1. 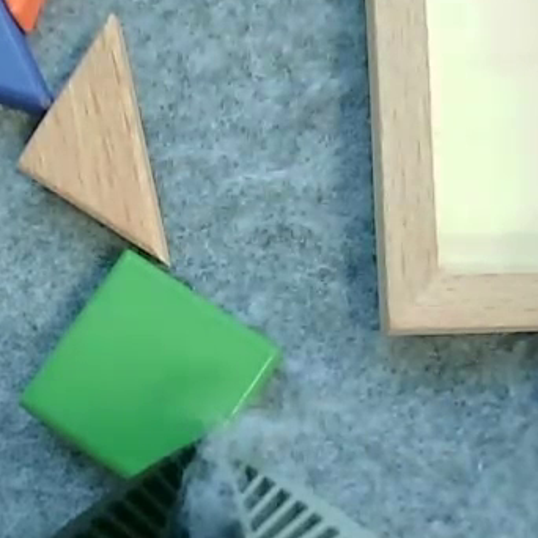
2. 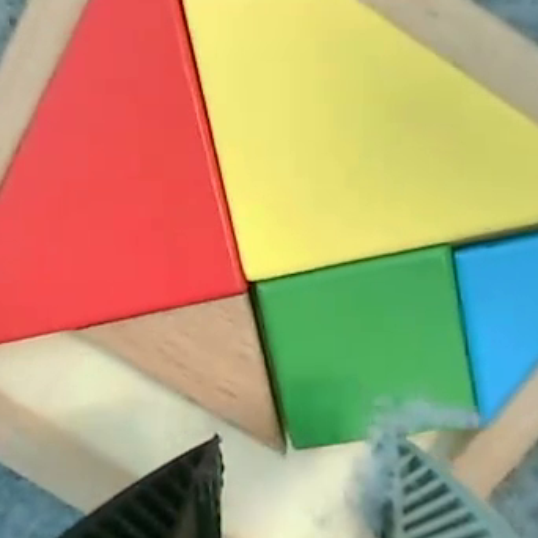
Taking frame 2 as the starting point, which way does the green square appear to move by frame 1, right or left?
Left
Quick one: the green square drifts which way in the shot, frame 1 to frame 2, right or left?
Right
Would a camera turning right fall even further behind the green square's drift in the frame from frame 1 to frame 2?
No
